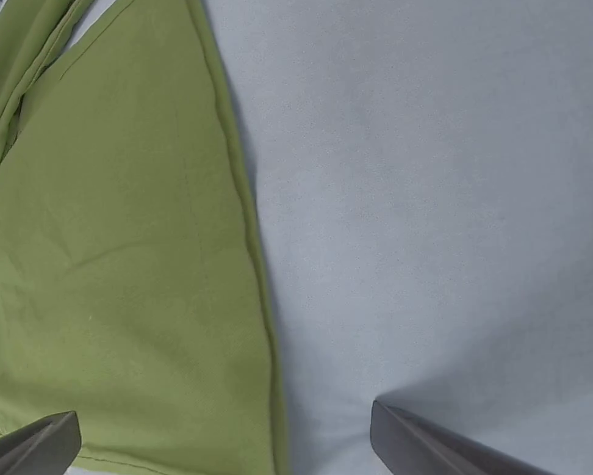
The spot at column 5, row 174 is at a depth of 167 millimeters.
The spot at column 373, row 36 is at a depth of 94 millimeters.
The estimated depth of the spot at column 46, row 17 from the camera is 169 millimeters.
